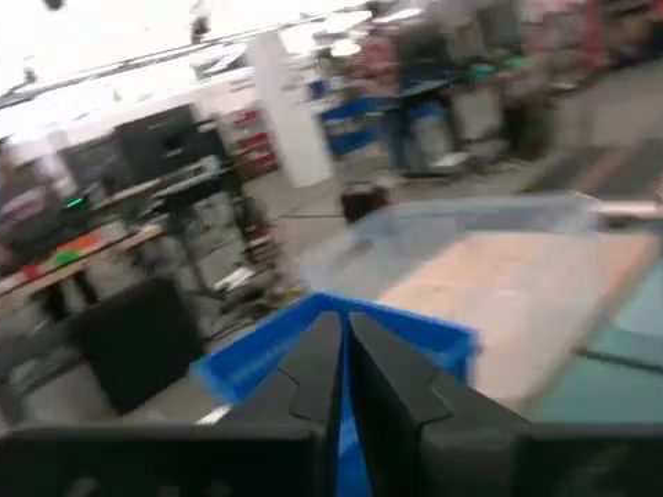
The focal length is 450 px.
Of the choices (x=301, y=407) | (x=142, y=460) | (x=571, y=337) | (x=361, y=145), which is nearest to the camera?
(x=142, y=460)

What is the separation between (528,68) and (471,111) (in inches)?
26.62

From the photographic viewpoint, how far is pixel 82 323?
7.063 ft

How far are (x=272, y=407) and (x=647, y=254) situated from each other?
1.399ft

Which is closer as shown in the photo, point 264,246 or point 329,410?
point 329,410

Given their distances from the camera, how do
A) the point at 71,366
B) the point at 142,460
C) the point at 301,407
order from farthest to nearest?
the point at 71,366 > the point at 301,407 > the point at 142,460

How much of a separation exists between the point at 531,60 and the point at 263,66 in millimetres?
2850

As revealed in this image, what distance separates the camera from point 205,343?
2.680 m

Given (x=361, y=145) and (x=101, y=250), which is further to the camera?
(x=361, y=145)

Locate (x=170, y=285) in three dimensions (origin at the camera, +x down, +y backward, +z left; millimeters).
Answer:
(205, -2455, 906)

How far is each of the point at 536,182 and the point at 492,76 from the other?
5.201 feet

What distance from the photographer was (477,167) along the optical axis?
14.604ft

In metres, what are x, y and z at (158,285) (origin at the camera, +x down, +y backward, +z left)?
(0.202, -2.413, 0.961)

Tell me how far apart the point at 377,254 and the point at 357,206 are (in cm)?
337.1

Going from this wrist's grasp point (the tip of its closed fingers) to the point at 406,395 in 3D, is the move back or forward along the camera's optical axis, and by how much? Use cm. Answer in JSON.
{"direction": "back", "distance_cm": 4.4}

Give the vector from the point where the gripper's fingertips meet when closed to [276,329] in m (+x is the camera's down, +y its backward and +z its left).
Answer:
(0.043, -0.236, 0.046)

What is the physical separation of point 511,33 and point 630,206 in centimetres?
451.7

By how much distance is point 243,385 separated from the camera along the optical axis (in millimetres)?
328

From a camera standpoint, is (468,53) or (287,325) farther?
(468,53)

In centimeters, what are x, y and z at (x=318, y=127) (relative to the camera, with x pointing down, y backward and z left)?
(-147.1, -546.4, 17.1)

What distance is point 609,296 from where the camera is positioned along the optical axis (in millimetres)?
357

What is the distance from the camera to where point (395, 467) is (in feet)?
0.226

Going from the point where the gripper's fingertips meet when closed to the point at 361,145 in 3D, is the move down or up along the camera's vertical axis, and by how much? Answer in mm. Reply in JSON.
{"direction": "up", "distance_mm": 1288}

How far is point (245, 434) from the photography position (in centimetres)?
3.4

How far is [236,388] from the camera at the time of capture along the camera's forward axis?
32.4 cm

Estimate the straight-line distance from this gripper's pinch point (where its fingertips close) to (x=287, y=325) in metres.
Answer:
0.247

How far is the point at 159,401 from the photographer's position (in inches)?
90.79
